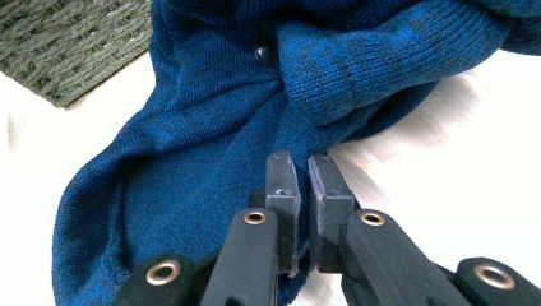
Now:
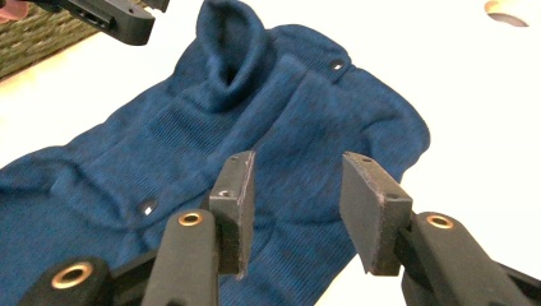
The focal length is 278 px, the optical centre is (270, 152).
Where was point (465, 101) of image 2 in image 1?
out of view
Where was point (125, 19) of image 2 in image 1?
moved
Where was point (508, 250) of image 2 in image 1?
out of view
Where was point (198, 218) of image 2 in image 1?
on the gripper
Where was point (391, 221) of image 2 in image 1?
on the gripper
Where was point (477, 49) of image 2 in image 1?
out of view
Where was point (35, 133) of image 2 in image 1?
hidden
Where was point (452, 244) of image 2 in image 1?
on the gripper
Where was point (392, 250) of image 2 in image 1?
on the gripper
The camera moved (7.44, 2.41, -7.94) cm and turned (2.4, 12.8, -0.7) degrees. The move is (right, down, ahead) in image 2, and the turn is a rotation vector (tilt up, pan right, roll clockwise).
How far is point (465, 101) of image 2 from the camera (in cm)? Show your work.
Same point in image 1: out of view, so can't triangulate
Depth by eye ≈ 21.0 cm
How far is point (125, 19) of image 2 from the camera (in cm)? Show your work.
Same point in image 1: it moved, so can't triangulate
Depth by eye ≈ 15.2 cm
